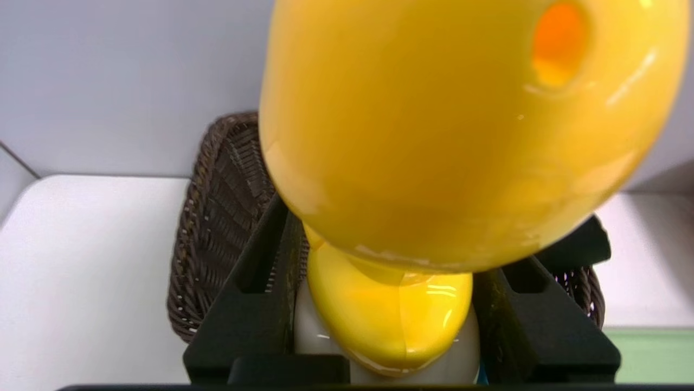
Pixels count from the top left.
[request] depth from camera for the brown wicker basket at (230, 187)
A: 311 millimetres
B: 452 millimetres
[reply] A
